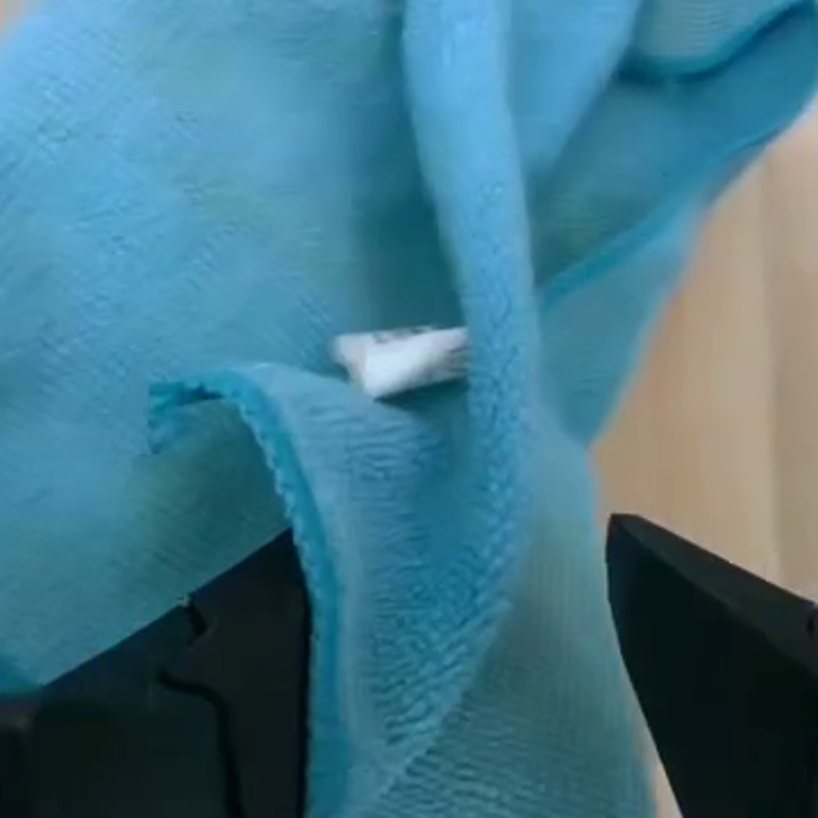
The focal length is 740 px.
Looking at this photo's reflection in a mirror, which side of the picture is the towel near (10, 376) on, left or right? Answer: right
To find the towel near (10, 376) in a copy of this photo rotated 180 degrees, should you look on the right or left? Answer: right
